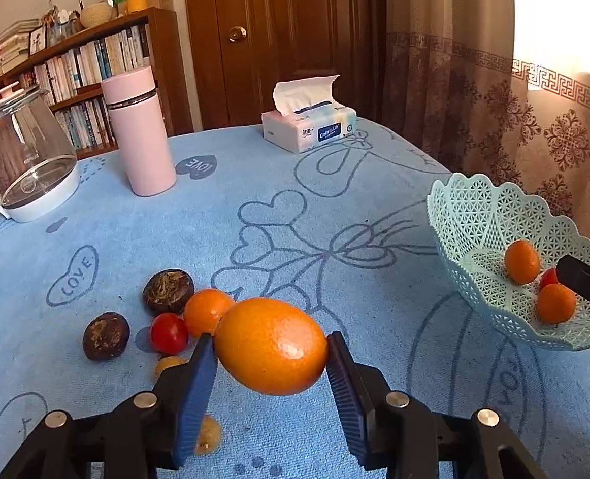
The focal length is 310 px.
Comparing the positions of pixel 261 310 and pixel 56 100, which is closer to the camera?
pixel 261 310

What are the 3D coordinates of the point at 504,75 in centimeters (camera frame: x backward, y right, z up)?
(-65.8, 61.1, 47.9)

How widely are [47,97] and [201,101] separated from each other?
2.403 feet

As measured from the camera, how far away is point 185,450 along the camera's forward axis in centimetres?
6.3

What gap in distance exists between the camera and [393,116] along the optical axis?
1014 millimetres

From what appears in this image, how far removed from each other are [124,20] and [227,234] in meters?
1.056

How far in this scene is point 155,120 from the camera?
327mm

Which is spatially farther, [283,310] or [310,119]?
[310,119]

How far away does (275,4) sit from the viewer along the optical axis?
0.987m

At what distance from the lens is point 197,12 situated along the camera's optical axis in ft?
3.222

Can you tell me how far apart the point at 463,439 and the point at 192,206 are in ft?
1.078

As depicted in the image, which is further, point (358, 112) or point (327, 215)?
point (358, 112)

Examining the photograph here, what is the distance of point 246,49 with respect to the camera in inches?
43.36

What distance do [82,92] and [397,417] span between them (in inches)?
56.87

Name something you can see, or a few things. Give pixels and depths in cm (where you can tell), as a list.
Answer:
- tissue box (308, 124): 42.5 cm
- light-green lattice basket (478, 215): 29.0 cm
- orange kumquat (272, 347): 9.8 cm
- pink thermos (140, 134): 32.0 cm
- glass kettle (21, 159)
- cherry tomato (169, 333): 18.7 cm

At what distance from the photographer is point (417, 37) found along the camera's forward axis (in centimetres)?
75.3

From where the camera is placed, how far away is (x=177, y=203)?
0.339 m

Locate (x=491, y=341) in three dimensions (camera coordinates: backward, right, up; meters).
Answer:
(-0.197, 0.153, -0.075)
